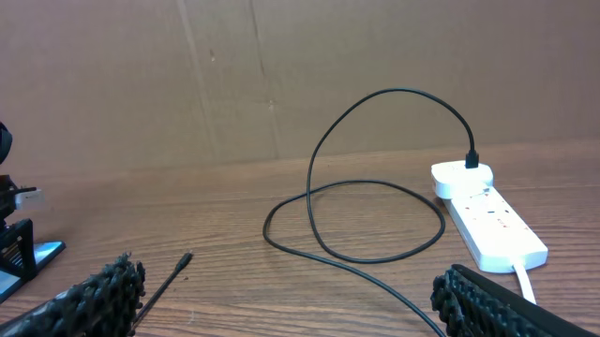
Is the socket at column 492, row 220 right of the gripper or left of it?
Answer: Right.
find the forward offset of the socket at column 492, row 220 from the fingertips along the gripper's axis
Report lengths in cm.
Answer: 21.3 cm.
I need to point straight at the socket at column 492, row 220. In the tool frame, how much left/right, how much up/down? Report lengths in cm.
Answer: Right 21.8 cm, down 12.4 cm.
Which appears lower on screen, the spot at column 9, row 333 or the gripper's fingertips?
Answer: The spot at column 9, row 333.
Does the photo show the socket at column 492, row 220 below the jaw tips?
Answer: No.
